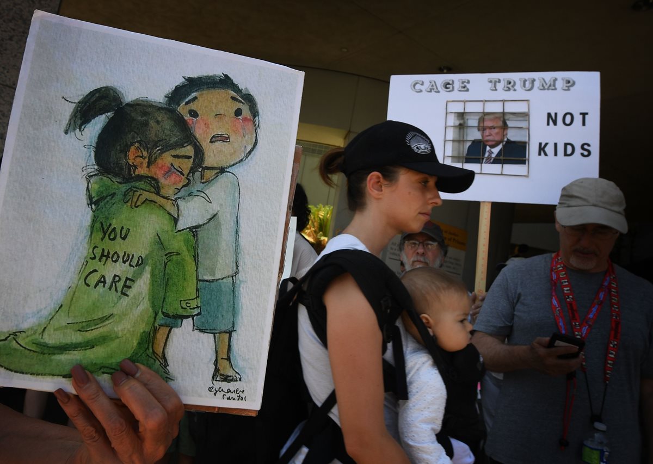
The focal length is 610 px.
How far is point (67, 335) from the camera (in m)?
0.86
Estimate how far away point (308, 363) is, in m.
1.10
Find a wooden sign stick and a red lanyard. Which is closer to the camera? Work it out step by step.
Wooden sign stick: pixel (482, 248), depth ≈ 175.9 cm
Red lanyard: pixel (584, 327), depth ≈ 154.0 cm
Depths: 154.0 < 175.9
Closer to the camera: red lanyard
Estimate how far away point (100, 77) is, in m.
0.89
